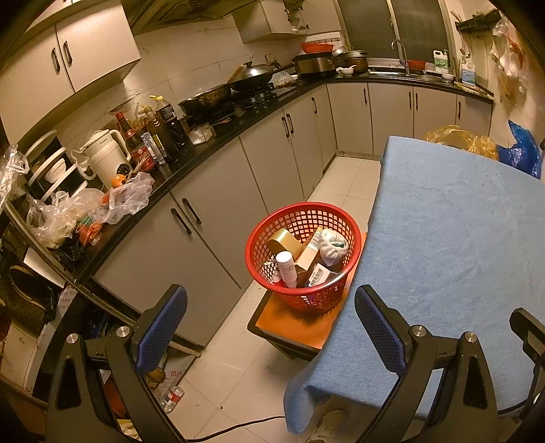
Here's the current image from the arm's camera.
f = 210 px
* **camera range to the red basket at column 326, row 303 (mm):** 379
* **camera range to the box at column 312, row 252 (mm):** 403
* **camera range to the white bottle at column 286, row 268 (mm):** 374
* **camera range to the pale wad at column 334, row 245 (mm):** 385
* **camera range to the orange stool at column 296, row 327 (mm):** 427
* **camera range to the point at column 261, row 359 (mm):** 870
